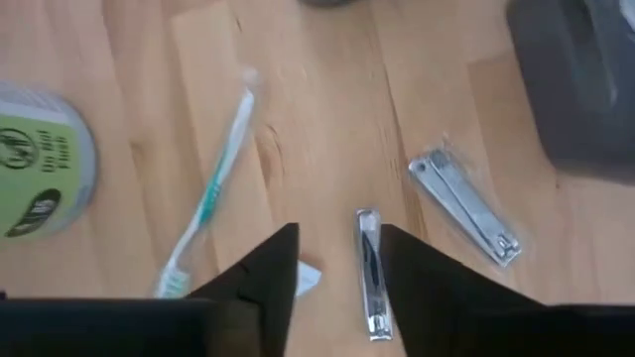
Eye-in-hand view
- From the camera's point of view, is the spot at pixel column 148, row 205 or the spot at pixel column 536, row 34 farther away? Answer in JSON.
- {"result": "spot at pixel column 148, row 205"}
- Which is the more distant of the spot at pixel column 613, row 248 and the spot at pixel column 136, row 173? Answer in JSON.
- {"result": "spot at pixel column 136, row 173"}
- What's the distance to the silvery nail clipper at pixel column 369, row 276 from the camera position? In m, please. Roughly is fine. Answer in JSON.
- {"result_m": 0.21}
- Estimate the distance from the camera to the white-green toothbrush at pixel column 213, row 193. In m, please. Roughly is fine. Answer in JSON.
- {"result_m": 0.22}
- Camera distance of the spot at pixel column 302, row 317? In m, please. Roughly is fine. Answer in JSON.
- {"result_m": 0.22}
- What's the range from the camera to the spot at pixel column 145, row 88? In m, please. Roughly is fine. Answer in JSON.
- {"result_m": 0.24}
